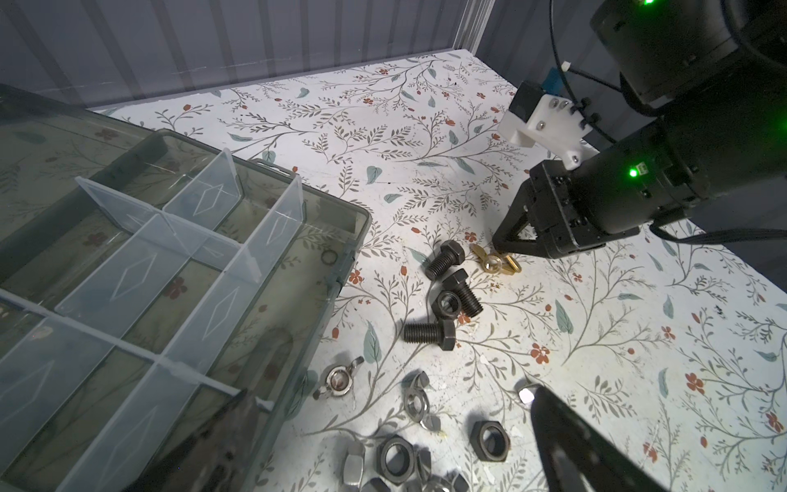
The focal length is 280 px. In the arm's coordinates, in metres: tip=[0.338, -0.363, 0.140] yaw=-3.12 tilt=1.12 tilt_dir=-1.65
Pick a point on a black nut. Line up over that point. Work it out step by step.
Black nut: pixel (493, 448)
Spot straight below the gripper: (359, 433)
Offset right in the image ≈ 0.095 m
Offset up in the image ≈ -0.008 m
Image right, in the arm's axes = (cos(yaw), sin(yaw)) = (cos(-3.12), sin(-3.12)) = (-1.000, -0.022)
Image up, in the arm's axes = (-sin(yaw), cos(yaw)) = (0.022, -1.000)
Move = offset right · image right + offset up · image up = 0.095 · (-1.000, -0.022) + (-0.008) · (0.022, -1.000) = (-0.095, 0.006) m
Target = tip + move = (0.338, -0.363) + (-0.095, 0.006) = (0.243, -0.357) m
Length of the move = √((-0.095)² + 0.006²) = 0.095 m
Already lined up (within 0.02 m)? 0.095 ≥ 0.02, so no
